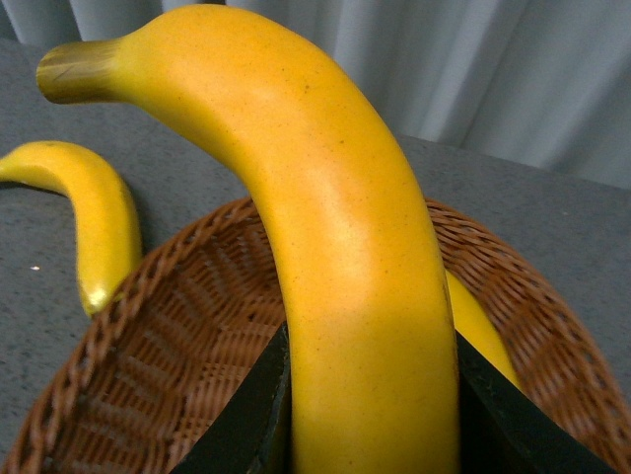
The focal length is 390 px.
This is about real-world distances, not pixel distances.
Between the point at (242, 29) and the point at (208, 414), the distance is 19.5 centimetres.
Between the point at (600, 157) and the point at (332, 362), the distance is 51.9 centimetres.
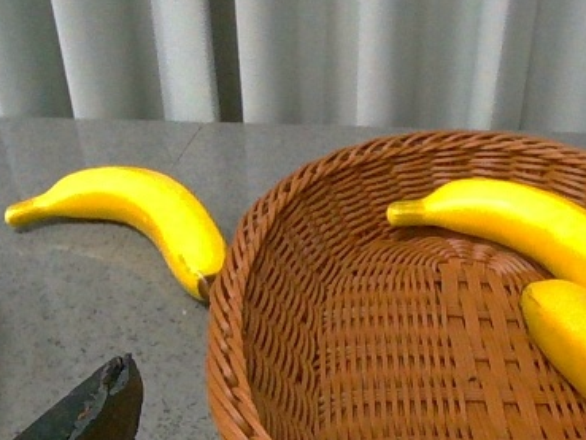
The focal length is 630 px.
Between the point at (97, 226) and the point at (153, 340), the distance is 14.1 centimetres.
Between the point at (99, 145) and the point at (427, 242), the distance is 33.5 centimetres.
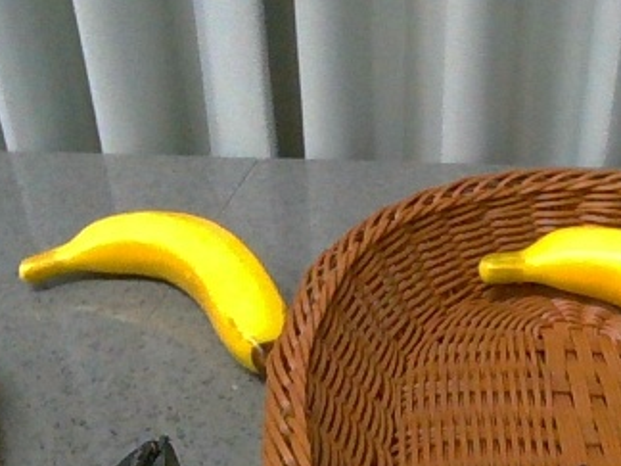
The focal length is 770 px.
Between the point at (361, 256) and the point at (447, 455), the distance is 10.1 centimetres.
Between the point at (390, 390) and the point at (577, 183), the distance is 16.4 centimetres.
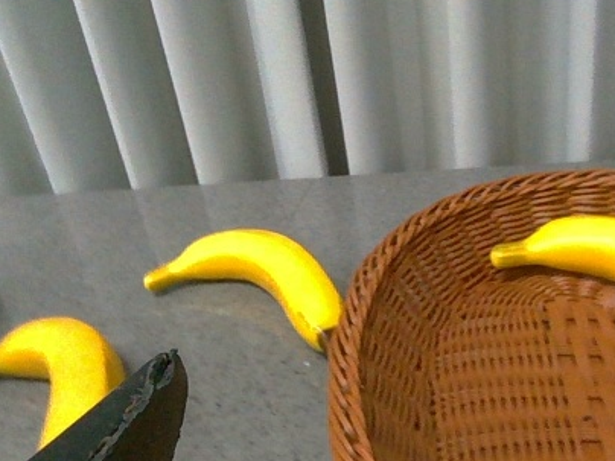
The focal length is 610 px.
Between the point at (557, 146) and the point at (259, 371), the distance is 42.2 centimetres.
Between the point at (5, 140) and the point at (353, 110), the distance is 43.3 centimetres.
